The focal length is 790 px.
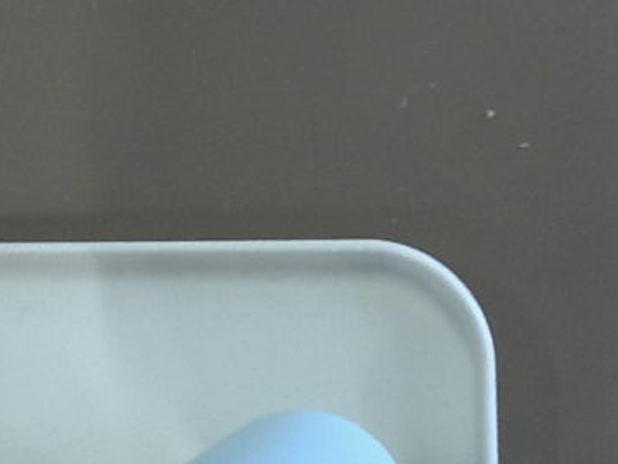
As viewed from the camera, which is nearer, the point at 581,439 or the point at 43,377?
the point at 581,439

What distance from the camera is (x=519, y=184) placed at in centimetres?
22.1

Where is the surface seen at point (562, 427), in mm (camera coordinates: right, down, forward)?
(72, 56, 223)

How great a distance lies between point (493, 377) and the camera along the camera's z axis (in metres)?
0.220

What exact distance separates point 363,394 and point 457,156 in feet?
0.248

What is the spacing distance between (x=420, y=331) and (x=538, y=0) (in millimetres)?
100

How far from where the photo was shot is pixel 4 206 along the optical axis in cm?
26.4

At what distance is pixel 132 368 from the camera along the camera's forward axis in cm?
25.5

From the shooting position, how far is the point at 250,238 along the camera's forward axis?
244 millimetres

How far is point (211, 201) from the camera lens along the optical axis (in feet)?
0.806

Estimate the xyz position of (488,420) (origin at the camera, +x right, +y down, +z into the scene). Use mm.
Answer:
(50, 53, 219)

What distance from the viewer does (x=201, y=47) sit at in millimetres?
243

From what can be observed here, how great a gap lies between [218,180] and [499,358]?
9.9 centimetres

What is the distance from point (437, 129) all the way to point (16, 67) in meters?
0.137

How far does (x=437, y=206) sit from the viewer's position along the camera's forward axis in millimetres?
228

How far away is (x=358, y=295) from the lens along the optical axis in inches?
9.20

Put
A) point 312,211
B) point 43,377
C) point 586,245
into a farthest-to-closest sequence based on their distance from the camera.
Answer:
point 43,377
point 312,211
point 586,245

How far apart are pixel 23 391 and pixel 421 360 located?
13.2cm

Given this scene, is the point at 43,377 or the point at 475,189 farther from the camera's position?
the point at 43,377

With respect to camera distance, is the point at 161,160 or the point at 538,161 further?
the point at 161,160

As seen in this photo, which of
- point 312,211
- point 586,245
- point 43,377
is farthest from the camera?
point 43,377

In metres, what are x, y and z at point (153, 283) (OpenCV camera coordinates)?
(-0.048, 0.016, 0.251)

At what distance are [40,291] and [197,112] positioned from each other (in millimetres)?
78
